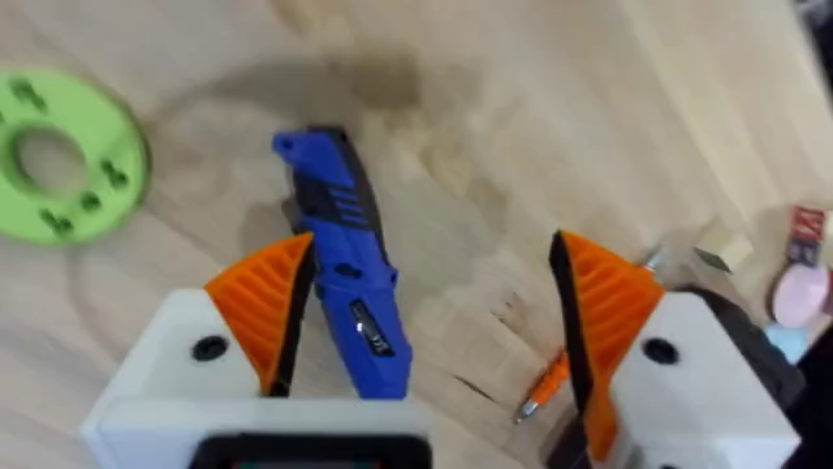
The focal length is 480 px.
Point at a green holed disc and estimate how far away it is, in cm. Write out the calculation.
Position in the image: (50, 102)
Endpoints: (73, 77), (73, 242)
Size in pixels = 242 - 77 = 165 px
Actual size: about 8.9 cm
Distance = focal length * actual size / size in pixels = 480 * 8.9 / 165 = 25.9 cm
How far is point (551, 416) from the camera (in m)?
0.46
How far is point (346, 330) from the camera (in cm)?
31.8
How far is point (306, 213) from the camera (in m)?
0.29
